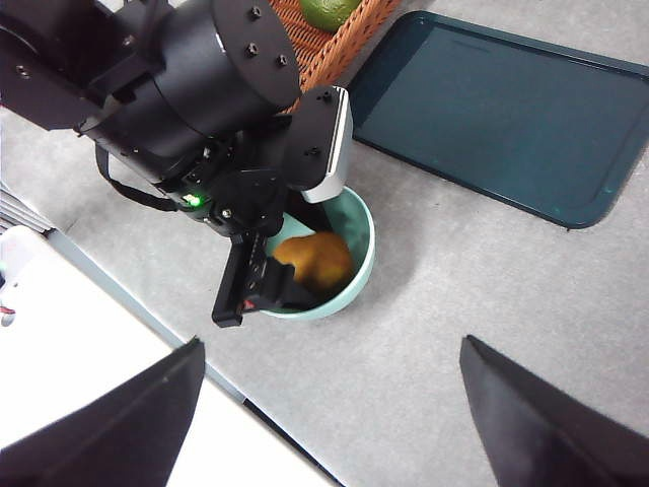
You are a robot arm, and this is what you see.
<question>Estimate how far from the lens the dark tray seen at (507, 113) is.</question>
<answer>411 mm</answer>
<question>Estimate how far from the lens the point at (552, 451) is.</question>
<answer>80 mm</answer>
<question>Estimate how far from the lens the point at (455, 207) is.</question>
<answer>393 mm</answer>
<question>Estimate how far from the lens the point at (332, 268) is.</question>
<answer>352 mm</answer>
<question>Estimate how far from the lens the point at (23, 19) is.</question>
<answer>167 mm</answer>
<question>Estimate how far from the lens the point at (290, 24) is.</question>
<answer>536 mm</answer>
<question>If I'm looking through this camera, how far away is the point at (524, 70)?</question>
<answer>424 mm</answer>
